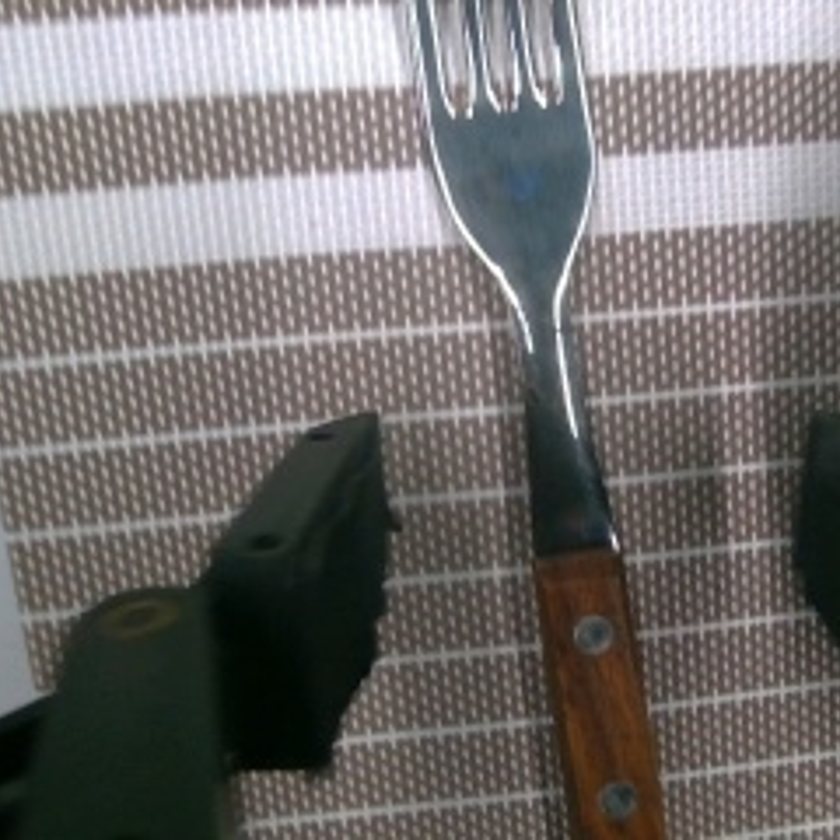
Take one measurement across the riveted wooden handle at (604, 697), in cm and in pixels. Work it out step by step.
Actual size: about 1.1 cm
Edge pixels: (555, 705), (642, 691)
Size in the image = sqrt((642 - 555)^2 + (705 - 691)^2) = 88 px
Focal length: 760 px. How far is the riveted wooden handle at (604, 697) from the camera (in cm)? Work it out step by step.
Distance = focal length * actual size / size in the image = 760 * 1.1 / 88 = 9.5 cm
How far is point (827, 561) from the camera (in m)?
0.089
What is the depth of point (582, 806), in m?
0.093
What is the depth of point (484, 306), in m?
0.113
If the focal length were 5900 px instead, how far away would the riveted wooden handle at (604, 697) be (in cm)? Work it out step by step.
Distance = focal length * actual size / size in the image = 5900 * 1.1 / 88 = 73.8 cm
